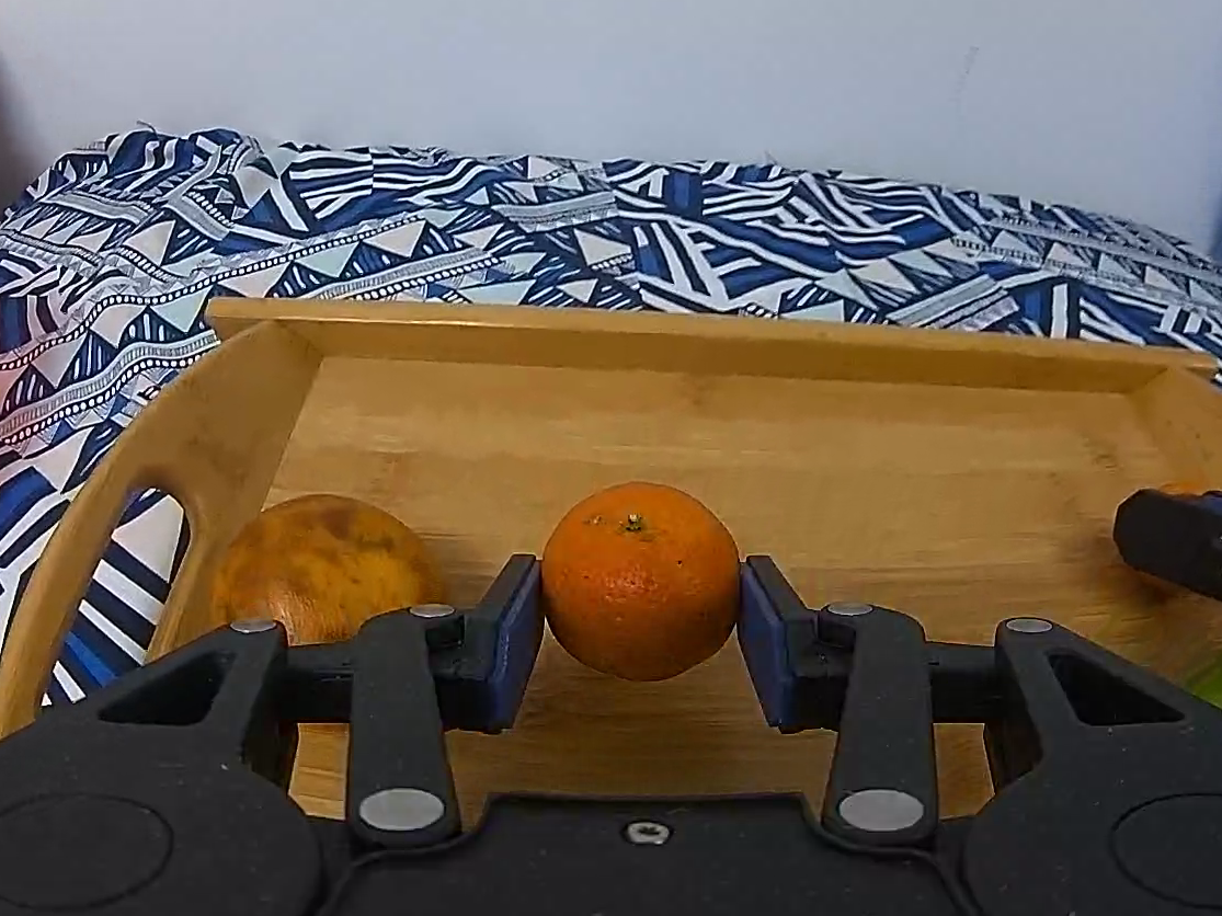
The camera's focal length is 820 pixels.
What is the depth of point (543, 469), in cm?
23.2
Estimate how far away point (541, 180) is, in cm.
43.9
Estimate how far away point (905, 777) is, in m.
0.064
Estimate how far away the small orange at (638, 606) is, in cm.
15.1
